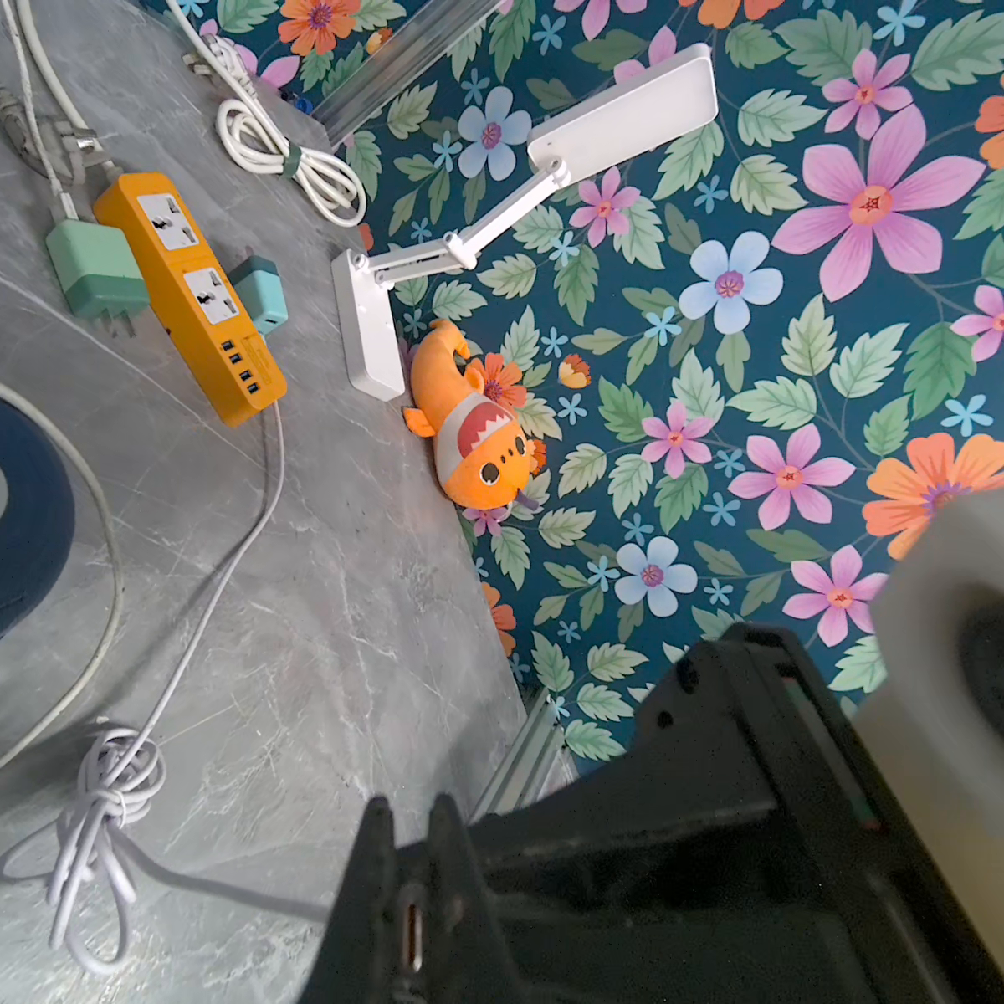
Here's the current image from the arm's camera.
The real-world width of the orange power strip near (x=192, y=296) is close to 2.1 inches.
